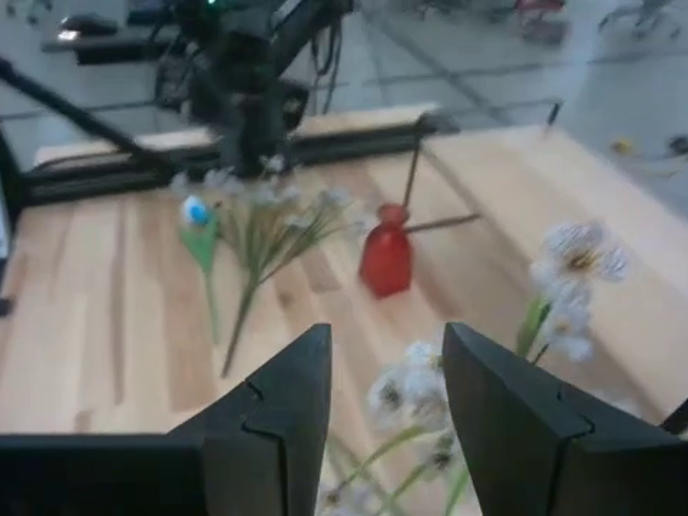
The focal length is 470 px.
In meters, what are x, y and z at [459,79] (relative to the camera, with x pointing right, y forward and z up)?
(0.833, 3.353, 1.289)

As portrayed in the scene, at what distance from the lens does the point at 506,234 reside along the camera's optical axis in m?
0.45

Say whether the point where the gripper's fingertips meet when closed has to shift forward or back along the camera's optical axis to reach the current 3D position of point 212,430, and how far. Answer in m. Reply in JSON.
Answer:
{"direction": "back", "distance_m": 0.050}

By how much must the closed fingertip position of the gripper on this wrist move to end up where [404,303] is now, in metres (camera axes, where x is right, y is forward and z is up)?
(0.065, 0.466, -0.037)

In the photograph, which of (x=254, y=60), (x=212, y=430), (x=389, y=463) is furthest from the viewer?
(x=254, y=60)

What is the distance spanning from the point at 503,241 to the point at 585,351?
0.714 feet

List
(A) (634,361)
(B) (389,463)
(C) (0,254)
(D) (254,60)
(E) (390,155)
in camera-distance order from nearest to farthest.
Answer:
(A) (634,361), (B) (389,463), (D) (254,60), (C) (0,254), (E) (390,155)

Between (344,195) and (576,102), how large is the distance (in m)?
3.04

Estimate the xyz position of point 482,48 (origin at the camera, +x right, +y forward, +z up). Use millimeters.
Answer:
(1148, 3849, 1744)

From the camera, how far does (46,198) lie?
2.263 ft

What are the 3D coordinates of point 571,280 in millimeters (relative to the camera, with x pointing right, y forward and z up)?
(86, 174, -8)

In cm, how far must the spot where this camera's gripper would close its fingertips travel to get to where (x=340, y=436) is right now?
36.8

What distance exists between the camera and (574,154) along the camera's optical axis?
1.864 ft

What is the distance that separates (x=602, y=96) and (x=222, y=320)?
351.2 cm

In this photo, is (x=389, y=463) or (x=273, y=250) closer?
(x=389, y=463)

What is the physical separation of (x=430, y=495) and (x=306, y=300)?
25.8 cm

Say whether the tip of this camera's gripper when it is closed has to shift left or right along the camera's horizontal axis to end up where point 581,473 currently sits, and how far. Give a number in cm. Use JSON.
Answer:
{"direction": "right", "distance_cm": 1.8}

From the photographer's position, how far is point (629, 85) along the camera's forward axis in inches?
132.59

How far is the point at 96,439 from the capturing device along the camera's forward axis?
35mm

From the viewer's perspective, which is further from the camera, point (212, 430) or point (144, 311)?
point (144, 311)

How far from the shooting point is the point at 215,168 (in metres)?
0.75

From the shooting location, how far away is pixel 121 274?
1.937 feet

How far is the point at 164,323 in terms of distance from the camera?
0.54 metres

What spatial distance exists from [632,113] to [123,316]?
3.45m

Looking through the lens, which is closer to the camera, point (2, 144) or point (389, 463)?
point (389, 463)

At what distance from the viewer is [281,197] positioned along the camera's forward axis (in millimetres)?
712

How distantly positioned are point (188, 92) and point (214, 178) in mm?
224
